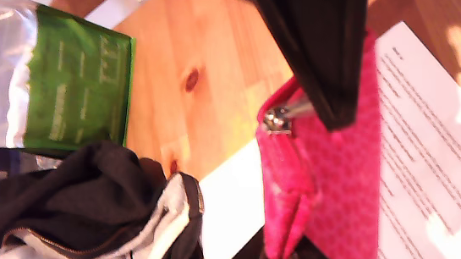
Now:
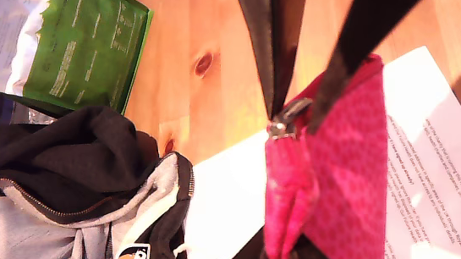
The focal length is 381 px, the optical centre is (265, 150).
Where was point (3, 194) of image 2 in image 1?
[24, 243]
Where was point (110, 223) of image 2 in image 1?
[130, 252]
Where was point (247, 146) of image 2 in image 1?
[247, 153]
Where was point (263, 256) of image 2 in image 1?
on the gripper
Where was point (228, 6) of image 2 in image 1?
[205, 19]
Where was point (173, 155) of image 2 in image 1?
[178, 175]
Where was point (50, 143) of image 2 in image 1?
[58, 186]
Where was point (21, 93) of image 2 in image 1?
[22, 144]
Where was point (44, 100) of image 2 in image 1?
[45, 146]
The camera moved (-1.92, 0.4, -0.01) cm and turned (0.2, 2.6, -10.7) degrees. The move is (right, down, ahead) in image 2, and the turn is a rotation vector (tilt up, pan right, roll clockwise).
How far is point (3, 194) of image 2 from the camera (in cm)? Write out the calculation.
Same point in image 1: (24, 243)
Lens distortion: small
Corrected for the turn = (24, 243) rotated by (-0.2, -2.6, 10.7) degrees = (-15, 198)
Disparity in x = -15 − 3 = -18 px
Pixels from centre = -15 − 265 = -280 px
Depth = (focal length × move right − pixels from centre × move ahead) ÷ disparity = (381 × (-1.92) − (-280) × (-0.01)) ÷ (-18) = (-731.52 − 2.8) ÷ (-18) = -734.32 ÷ (-18) = 40.8 cm
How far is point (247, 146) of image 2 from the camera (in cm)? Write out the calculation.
Same point in image 1: (247, 153)
Lens distortion: small
Corrected for the turn = (247, 153) rotated by (-0.2, -2.6, 10.7) degrees = (229, 149)
Disparity in x = 229 − 247 = -18 px
Pixels from centre = 229 − 265 = -36 px
Depth = (focal length × move right − pixels from centre × move ahead) ÷ disparity = (381 × (-1.92) − (-36) × (-0.01)) ÷ (-18) = (-731.52 − 0.36) ÷ (-18) = -731.88 ÷ (-18) = 40.7 cm
